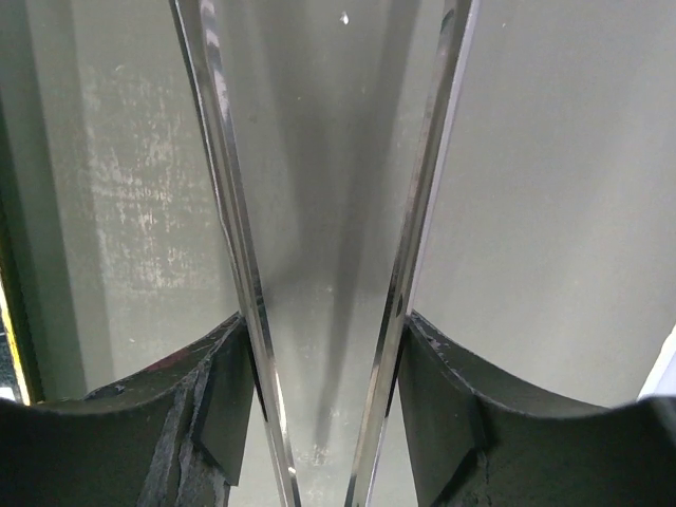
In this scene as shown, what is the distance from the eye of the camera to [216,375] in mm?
91

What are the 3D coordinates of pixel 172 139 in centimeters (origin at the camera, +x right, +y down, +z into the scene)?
(-5.1, -3.6, 12.7)

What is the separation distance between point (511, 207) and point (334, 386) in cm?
10.1

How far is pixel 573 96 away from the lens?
0.140 metres

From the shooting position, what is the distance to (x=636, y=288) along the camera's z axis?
18.0 centimetres

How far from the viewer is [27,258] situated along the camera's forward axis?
0.135m

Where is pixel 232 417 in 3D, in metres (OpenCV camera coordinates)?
(-0.027, 0.041, 0.106)

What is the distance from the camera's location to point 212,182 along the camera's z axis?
134 mm

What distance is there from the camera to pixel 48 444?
43 mm

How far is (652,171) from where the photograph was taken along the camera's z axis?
157mm

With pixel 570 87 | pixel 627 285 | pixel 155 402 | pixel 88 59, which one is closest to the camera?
pixel 155 402

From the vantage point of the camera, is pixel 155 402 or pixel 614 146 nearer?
pixel 155 402

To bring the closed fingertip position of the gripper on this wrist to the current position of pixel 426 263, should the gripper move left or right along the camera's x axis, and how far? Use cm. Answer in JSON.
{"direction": "right", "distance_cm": 3.7}

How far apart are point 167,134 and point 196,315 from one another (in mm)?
65

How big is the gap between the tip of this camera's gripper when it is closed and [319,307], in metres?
0.010

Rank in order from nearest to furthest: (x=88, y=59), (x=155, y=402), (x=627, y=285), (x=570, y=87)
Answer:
(x=155, y=402) < (x=88, y=59) < (x=570, y=87) < (x=627, y=285)

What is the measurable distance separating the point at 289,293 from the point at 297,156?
1.98 inches

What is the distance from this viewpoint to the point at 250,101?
4.95 inches

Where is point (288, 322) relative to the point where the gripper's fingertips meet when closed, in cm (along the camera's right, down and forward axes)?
(-1.5, 0.5, 1.0)

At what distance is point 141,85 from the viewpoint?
4.69 inches

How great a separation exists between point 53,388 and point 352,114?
0.150 metres

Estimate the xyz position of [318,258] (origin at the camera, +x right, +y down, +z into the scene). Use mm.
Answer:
(-7, 0, 151)

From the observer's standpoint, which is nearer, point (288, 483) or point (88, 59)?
point (88, 59)

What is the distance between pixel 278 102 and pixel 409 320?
77mm

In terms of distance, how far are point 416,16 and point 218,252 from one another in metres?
0.098

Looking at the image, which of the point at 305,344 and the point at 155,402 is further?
the point at 305,344

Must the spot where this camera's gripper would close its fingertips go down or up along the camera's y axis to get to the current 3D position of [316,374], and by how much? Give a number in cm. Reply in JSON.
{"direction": "down", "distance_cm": 2.9}
